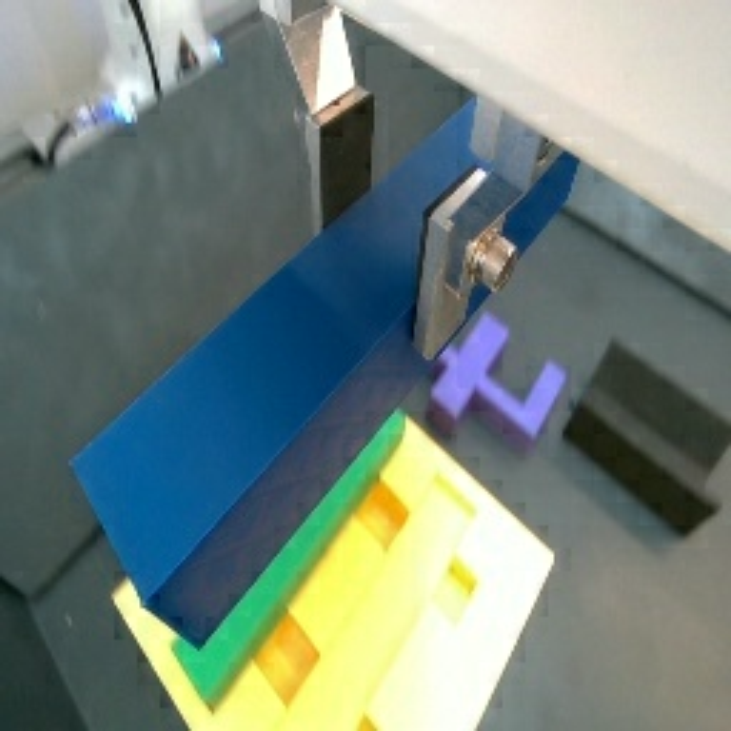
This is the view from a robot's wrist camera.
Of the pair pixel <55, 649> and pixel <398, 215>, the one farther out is pixel <55, 649>.
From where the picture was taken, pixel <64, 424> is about 369 millimeters away.
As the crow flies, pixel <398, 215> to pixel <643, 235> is 504 millimeters.
